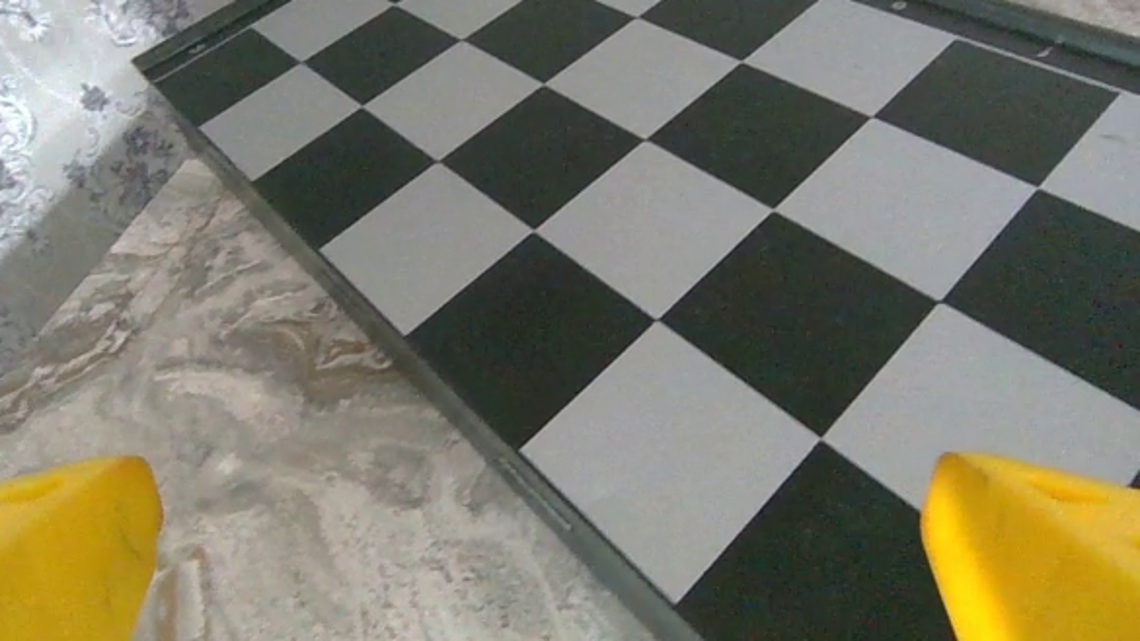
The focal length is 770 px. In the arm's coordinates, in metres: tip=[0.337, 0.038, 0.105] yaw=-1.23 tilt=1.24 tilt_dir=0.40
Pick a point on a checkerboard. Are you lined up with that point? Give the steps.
Checkerboard: pixel (747, 240)
Where the gripper would land if lowered vertically: (583, 625)
Gap right in the image ~ 0.040 m
Gap up in the image ~ 0.078 m
Image right, in the arm's axes = (cos(yaw), sin(yaw)) = (cos(-1.23), sin(-1.23)) = (0.334, -0.942)
Image up, in the arm's axes = (-sin(yaw), cos(yaw)) = (0.942, 0.334)
Move = gap right * image right + gap up * image up = 0.040 * (0.334, -0.942) + 0.078 * (0.942, 0.334) = (0.087, -0.012) m
New position = tip + move = (0.337, 0.038) + (0.087, -0.012) = (0.424, 0.026) m
Length of the move = sqrt(0.087**2 + (-0.012)**2) = 0.088 m
Lined up (within 0.02 m)? 0.088 >= 0.02, so no
